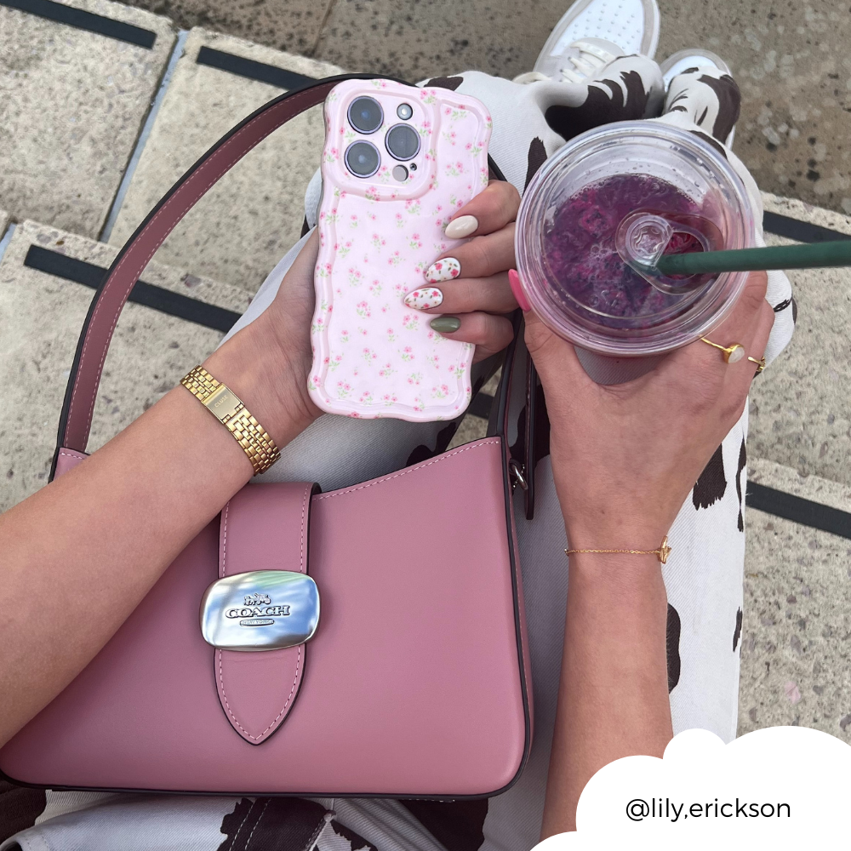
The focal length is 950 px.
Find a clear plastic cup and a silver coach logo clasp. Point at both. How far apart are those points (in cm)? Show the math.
Clear plastic cup: pixel (593, 219), depth: about 40.4 cm
Silver coach logo clasp: pixel (260, 610), depth: about 42.4 cm
Offset across the image: about 22.4 cm
Depth offset = 42.4 - 40.4 = 2.0 cm
Total distance = sqrt(offset across the image^2 + depth offset^2) = sqrt(22.4^2 + 2.0^2) = 22.5 cm
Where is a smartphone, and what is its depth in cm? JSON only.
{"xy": [390, 246], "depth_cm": 44.2}
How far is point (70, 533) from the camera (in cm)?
42.3
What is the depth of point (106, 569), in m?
0.42
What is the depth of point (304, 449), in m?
0.48
